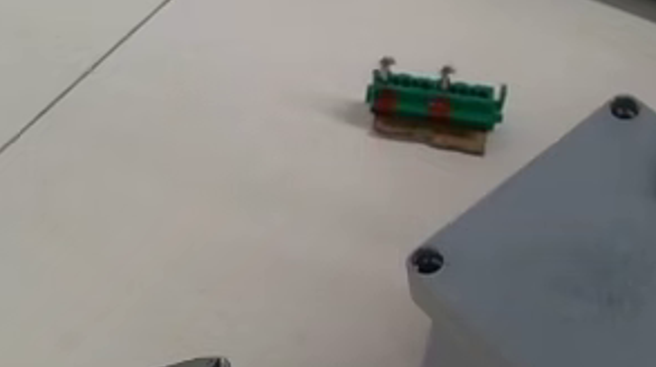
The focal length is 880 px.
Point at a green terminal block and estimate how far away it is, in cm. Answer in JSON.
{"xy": [437, 110], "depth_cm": 30.6}
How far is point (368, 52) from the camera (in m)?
0.339
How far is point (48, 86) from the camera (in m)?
0.303
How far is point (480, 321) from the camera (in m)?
0.199
